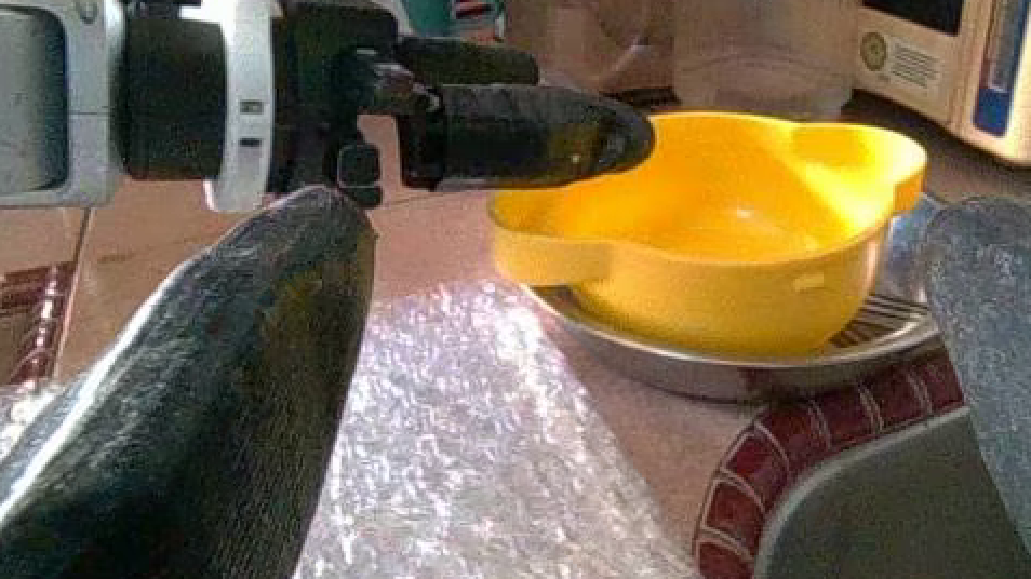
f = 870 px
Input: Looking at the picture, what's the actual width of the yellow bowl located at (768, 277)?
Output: About 115 mm.
